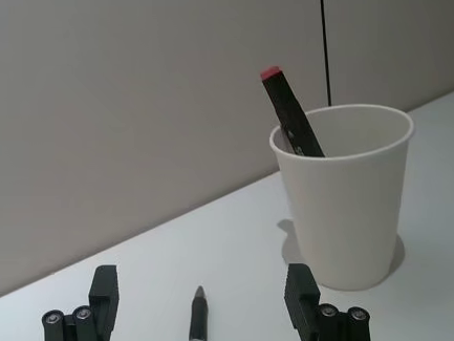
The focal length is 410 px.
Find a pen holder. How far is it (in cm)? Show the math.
Pixel: (346, 203)
Opposite edges: (283, 185), (400, 204)
Size in the image = sqrt((400 - 283)^2 + (204 - 185)^2) = 119 px
Real size ≈ 7.4 cm
Depth = focal length * real size / size in the image = 410 * 7.4 / 119 = 25.5 cm
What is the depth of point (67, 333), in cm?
14.9
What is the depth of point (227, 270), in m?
0.350
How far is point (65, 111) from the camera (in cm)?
36.3
